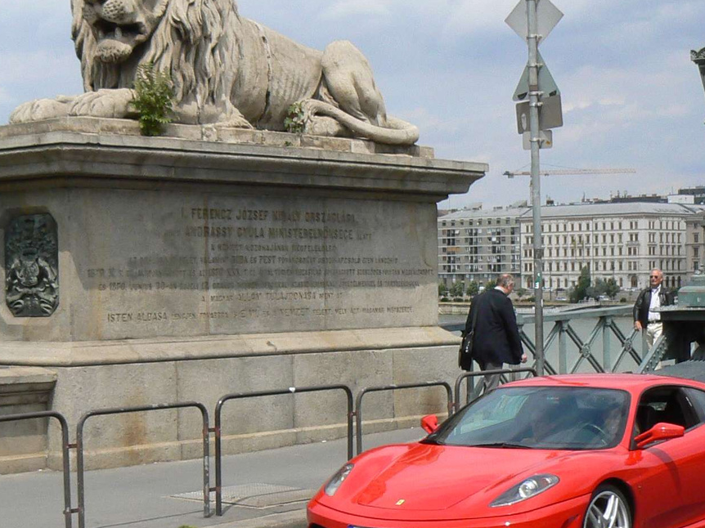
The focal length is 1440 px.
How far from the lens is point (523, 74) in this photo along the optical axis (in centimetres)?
1484

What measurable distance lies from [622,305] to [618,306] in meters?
0.28

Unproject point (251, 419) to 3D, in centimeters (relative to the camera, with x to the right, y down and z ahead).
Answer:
(-99, 153, 1413)

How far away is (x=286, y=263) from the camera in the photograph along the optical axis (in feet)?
48.8

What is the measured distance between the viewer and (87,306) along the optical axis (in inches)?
511

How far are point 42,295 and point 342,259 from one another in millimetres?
3641

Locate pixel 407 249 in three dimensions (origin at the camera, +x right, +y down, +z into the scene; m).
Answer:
(0.62, -0.16, 16.25)

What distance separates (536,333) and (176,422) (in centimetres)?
367

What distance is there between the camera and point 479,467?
857cm

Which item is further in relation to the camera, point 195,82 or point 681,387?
point 195,82

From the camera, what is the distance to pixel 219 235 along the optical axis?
14.2 m

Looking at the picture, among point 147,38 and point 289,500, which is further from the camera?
point 147,38

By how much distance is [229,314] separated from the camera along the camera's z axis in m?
14.3

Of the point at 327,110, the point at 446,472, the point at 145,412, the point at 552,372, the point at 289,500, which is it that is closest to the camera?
the point at 446,472

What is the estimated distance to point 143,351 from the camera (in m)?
13.2

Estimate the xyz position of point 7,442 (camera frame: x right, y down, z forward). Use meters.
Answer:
(-3.03, 1.57, 12.53)

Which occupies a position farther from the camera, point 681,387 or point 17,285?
point 17,285

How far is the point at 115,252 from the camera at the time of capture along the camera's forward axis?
13.2 metres

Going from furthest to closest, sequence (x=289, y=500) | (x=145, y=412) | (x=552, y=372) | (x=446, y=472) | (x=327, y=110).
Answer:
(x=552, y=372)
(x=327, y=110)
(x=145, y=412)
(x=289, y=500)
(x=446, y=472)

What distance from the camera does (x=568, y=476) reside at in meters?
8.35

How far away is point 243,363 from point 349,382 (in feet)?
5.09

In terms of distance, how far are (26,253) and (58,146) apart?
52.4 inches

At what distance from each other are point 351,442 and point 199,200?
3.19 meters
